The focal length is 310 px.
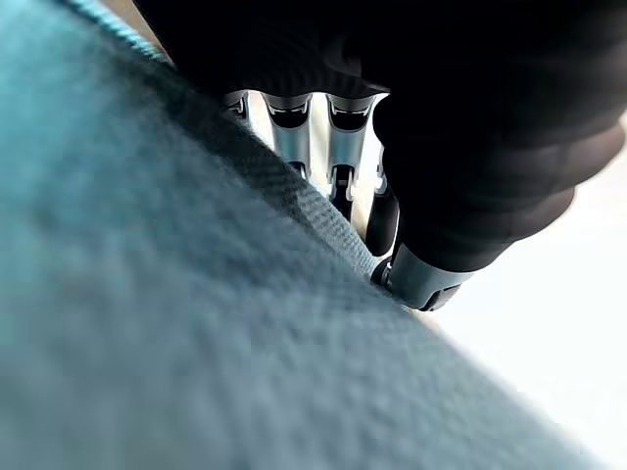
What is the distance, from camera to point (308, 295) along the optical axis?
0.064m

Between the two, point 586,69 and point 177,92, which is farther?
point 177,92

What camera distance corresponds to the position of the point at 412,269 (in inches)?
3.38

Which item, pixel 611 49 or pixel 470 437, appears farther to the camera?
pixel 470 437

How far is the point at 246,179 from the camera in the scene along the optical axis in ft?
0.237

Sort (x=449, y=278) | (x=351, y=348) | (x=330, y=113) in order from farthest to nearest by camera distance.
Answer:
(x=330, y=113) > (x=449, y=278) > (x=351, y=348)

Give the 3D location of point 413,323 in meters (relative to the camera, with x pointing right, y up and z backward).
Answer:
(0.025, -0.019, -0.083)

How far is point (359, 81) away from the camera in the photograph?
0.288 ft

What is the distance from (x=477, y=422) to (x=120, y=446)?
6.8 centimetres

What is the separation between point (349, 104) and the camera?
11.3cm

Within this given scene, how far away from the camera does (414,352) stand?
0.237ft

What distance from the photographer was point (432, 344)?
78mm

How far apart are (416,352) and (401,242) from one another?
29 millimetres

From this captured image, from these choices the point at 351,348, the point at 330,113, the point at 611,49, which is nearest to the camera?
the point at 611,49

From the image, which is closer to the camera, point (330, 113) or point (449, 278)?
point (449, 278)

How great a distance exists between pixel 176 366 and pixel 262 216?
0.120 feet

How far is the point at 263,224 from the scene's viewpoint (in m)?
0.068

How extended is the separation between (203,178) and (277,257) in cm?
2.2

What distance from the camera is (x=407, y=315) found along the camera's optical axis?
8.4cm

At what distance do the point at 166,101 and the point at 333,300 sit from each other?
0.054 metres

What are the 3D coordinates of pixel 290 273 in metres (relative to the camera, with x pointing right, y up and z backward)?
(-0.006, -0.004, -0.064)

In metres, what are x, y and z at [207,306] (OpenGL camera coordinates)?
(-0.018, -0.008, -0.048)
